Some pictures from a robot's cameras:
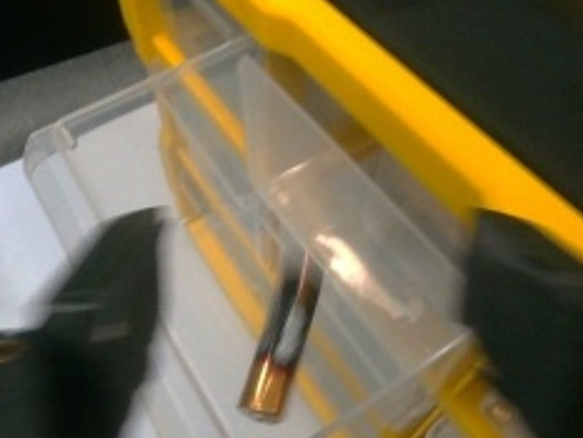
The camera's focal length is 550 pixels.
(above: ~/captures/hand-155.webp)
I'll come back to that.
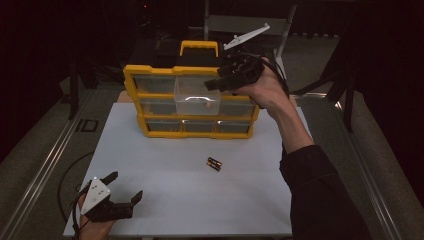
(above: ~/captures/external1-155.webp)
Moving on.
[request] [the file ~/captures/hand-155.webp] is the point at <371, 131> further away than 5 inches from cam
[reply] yes
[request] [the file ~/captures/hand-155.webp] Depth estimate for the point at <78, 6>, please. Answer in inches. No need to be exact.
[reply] 51
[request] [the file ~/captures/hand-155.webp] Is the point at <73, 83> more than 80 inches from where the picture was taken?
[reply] no
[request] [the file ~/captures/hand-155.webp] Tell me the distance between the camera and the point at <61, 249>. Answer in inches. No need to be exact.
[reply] 19
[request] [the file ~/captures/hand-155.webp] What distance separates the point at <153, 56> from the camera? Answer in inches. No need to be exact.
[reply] 13
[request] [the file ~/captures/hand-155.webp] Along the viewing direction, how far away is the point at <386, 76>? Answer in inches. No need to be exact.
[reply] 6
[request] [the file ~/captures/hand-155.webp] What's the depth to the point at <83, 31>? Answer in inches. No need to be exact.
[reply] 53
